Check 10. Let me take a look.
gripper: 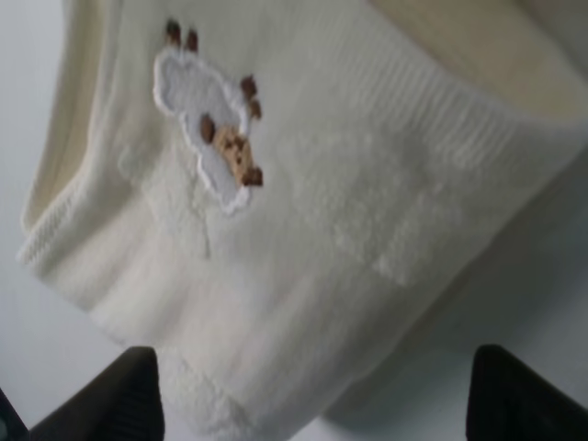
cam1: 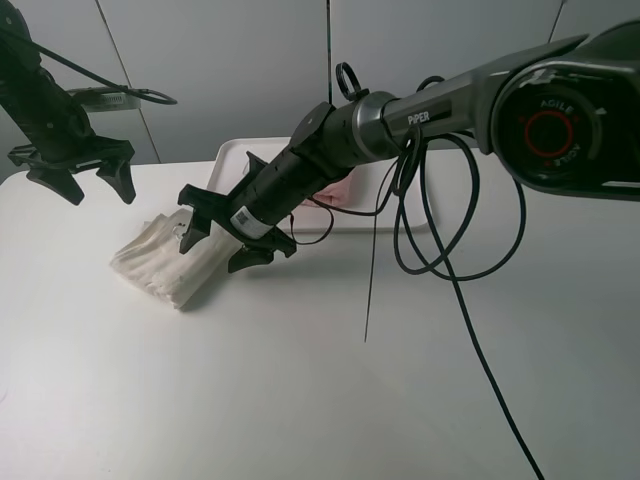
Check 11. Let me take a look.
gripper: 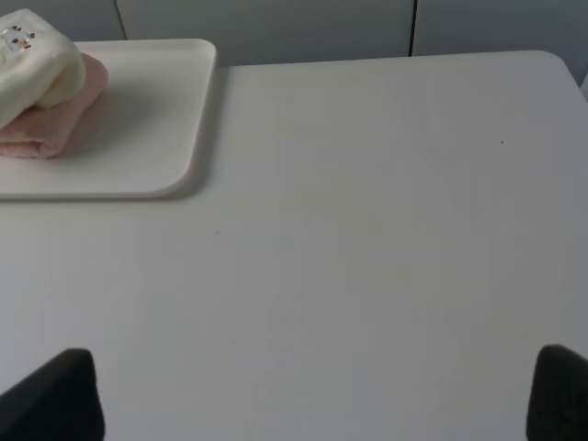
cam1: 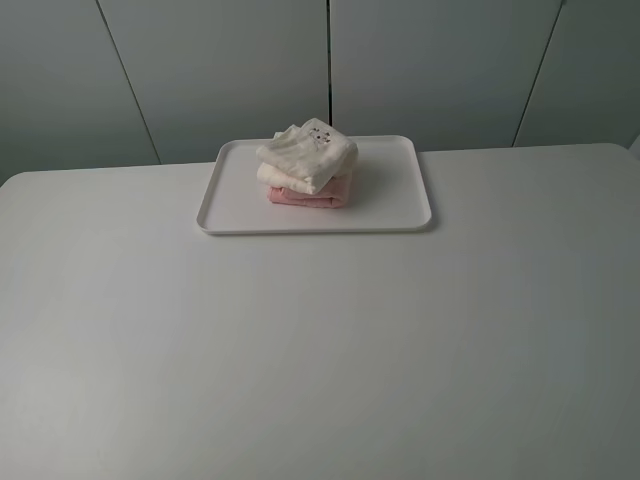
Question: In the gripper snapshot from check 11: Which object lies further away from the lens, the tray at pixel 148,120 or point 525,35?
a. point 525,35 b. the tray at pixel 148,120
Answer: a. point 525,35

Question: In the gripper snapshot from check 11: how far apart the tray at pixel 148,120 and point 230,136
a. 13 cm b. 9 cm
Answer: b. 9 cm

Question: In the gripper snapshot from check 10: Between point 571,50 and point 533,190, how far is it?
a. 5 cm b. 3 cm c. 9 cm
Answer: b. 3 cm

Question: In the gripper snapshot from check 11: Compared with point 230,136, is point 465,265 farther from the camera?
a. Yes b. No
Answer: b. No

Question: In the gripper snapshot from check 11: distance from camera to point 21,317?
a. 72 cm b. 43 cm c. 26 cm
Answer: b. 43 cm

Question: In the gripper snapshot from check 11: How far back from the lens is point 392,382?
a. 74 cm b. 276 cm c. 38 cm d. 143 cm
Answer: c. 38 cm

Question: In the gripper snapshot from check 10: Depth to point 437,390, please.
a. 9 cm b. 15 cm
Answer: b. 15 cm

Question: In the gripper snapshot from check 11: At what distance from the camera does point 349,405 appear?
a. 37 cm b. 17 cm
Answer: a. 37 cm

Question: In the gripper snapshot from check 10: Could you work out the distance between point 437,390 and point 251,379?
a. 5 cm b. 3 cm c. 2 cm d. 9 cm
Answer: a. 5 cm

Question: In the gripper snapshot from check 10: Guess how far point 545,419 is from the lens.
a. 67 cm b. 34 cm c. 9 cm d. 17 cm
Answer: c. 9 cm

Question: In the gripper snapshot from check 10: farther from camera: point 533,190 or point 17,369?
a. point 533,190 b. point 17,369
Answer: b. point 17,369

